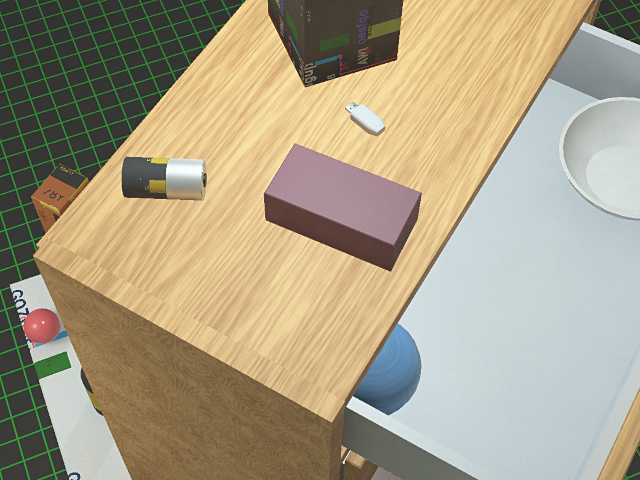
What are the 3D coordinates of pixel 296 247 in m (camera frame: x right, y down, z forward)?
(-0.015, 0.005, 0.653)

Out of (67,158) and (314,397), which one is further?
(67,158)

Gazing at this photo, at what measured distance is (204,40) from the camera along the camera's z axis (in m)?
2.376

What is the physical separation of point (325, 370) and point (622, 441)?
176mm

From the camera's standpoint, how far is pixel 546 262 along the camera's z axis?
760mm

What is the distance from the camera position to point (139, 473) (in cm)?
96.8

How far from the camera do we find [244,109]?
710 millimetres

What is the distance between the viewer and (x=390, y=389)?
65.0 centimetres

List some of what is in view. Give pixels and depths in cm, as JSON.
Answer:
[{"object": "plug", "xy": [365, 119], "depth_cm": 69.5}, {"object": "battery", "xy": [164, 178], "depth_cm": 65.1}]

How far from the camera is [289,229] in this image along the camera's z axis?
65.8 centimetres

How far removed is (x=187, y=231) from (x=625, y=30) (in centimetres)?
196.9

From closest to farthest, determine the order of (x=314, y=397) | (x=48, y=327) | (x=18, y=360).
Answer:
(x=314, y=397) → (x=48, y=327) → (x=18, y=360)

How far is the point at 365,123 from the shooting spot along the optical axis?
694mm

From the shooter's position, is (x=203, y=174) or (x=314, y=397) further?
(x=203, y=174)

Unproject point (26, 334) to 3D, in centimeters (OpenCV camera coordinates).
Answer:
(-32.3, 10.4, 115.6)

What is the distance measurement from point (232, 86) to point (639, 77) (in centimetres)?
31.4

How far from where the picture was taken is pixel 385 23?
2.281ft

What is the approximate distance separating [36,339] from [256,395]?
594 mm
